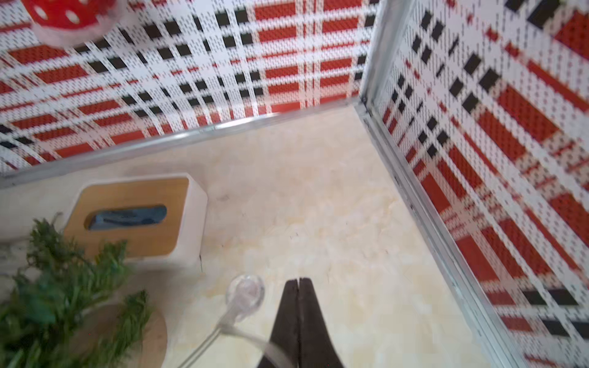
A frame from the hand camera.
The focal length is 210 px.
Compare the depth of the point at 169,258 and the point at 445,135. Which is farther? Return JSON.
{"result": "point at 445,135"}
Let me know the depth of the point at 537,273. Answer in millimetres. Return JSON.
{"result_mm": 252}
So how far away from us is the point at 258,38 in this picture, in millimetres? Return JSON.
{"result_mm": 370}
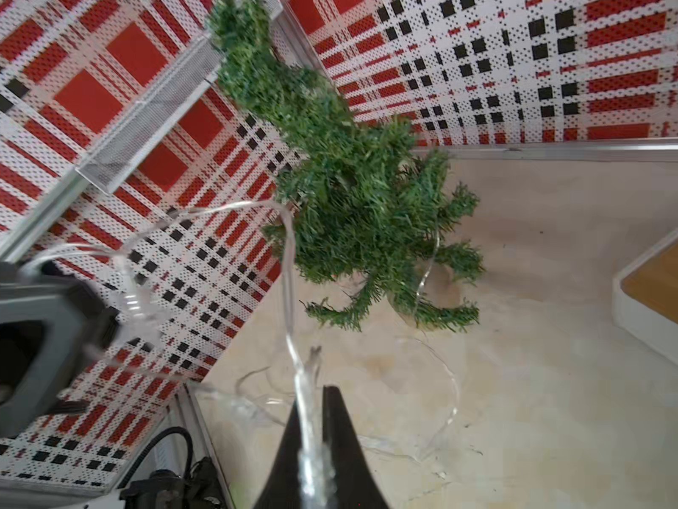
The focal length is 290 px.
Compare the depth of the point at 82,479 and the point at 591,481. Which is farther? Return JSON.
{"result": "point at 82,479"}
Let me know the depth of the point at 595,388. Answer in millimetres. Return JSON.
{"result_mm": 318}
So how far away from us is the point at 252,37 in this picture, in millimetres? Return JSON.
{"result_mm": 197}
